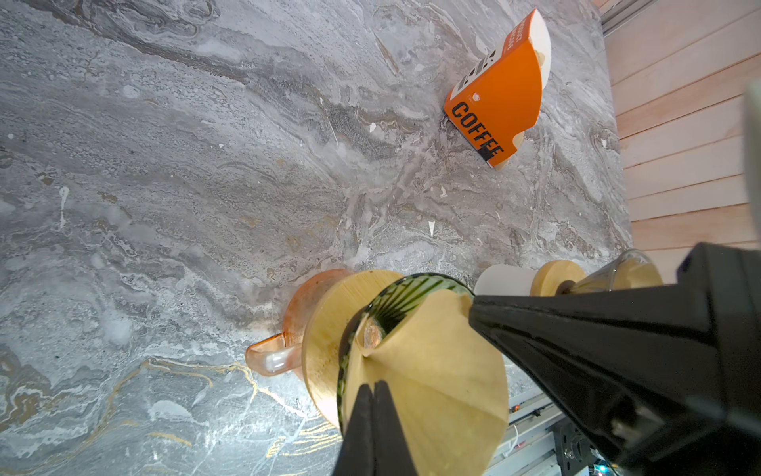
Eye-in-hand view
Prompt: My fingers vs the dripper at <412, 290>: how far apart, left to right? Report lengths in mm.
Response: Right by 22 mm

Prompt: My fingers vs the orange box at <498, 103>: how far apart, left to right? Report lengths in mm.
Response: Right by 155 mm

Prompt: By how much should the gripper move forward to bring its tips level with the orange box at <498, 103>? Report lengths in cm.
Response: 29.2 cm

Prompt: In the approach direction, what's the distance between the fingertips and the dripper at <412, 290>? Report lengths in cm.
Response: 5.0 cm

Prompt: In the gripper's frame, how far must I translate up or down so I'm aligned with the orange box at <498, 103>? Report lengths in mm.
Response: Up by 86 mm

